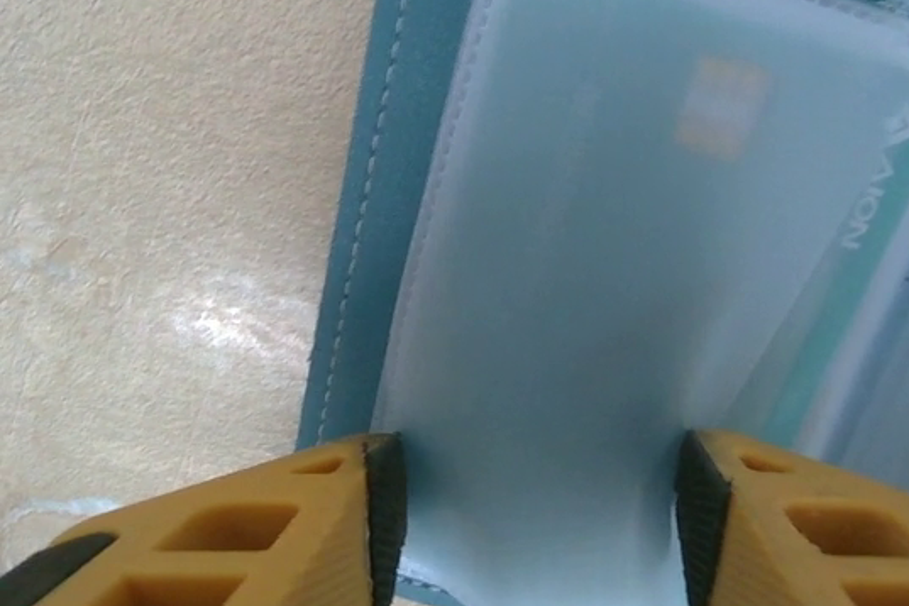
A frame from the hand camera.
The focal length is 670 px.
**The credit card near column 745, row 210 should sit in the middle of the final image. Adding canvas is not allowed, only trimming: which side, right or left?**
left

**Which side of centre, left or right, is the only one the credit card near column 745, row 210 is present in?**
right

